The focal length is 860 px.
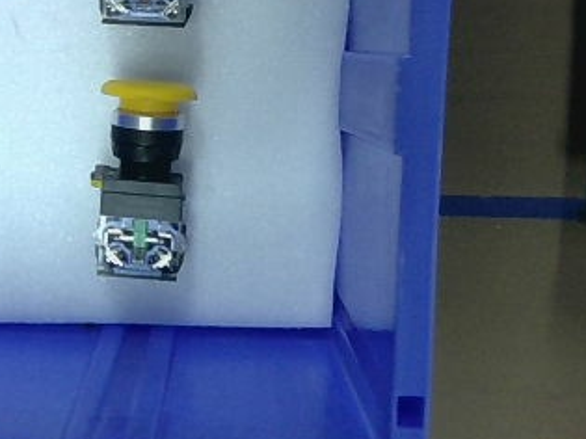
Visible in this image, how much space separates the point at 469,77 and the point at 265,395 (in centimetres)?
17.5

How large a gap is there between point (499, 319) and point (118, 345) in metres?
0.182

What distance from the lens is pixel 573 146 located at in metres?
0.410

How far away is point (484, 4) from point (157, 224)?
18.0 centimetres

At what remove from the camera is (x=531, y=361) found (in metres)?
0.429

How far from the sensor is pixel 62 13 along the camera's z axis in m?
0.347

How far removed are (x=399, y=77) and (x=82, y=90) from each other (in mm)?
152

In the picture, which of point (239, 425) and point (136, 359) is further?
point (136, 359)

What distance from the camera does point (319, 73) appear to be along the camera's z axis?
35.8cm

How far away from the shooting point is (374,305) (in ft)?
0.984

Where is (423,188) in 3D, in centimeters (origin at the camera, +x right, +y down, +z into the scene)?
(3.9, -0.9, 26.6)

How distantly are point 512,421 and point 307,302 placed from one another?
0.130 metres

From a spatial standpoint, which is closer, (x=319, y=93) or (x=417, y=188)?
(x=417, y=188)

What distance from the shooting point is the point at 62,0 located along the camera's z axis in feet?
1.135

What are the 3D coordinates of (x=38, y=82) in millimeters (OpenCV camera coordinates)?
(-107, -57, 351)

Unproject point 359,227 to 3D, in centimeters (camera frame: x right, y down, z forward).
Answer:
(2.5, 0.3, 32.5)

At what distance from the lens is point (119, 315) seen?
37.2cm

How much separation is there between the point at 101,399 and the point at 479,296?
19.2 centimetres

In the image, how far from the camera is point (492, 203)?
0.411 metres

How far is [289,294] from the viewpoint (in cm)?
37.4

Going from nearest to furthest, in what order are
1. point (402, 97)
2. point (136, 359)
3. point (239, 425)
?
point (402, 97)
point (239, 425)
point (136, 359)

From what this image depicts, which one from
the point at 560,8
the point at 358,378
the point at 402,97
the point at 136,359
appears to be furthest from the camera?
the point at 560,8

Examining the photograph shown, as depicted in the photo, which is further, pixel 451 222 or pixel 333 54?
pixel 451 222
